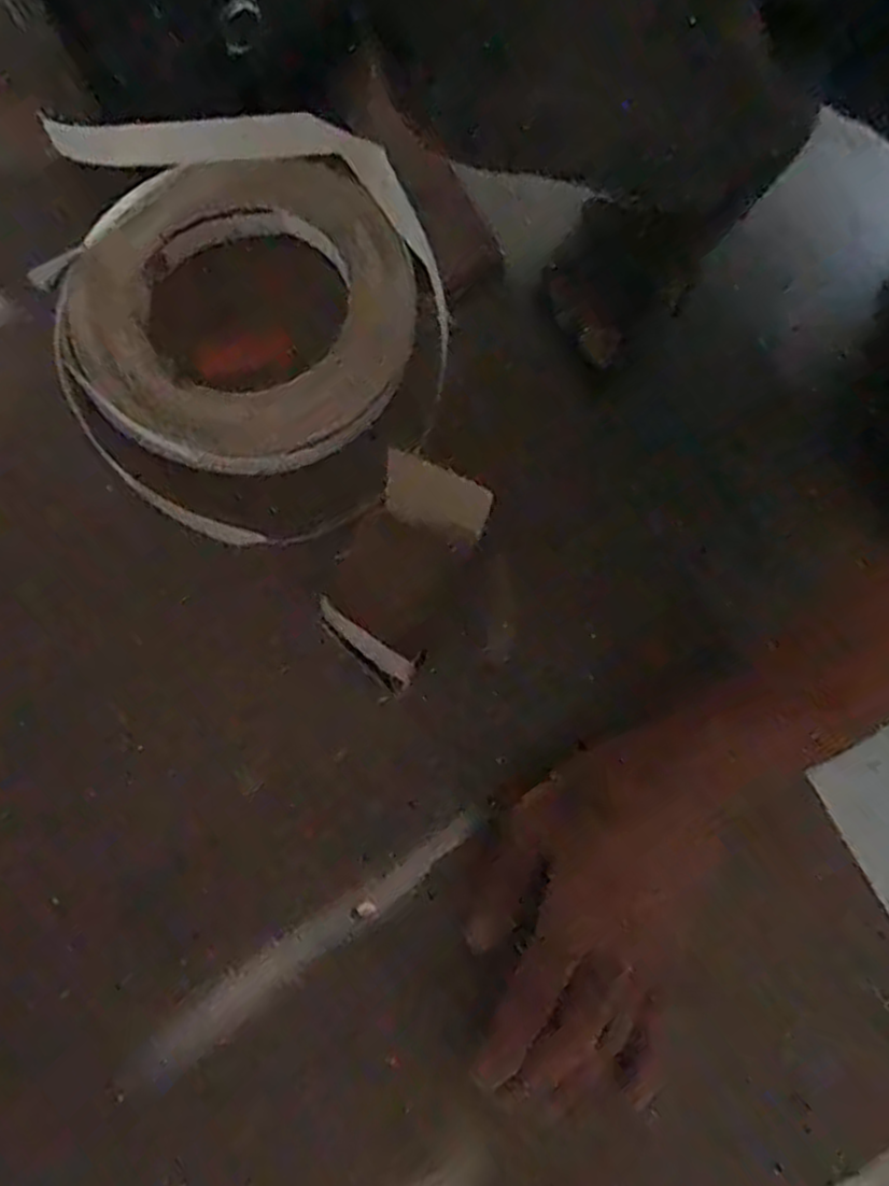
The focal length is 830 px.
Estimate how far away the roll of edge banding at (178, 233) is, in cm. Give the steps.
Endpoints: (240, 117), (240, 546)
Real size ≈ 21.3 cm
Apparent size = 546 - 117 = 429 px
Distance = focal length * real size / apparent size = 830 * 21.3 / 429 = 41.2 cm
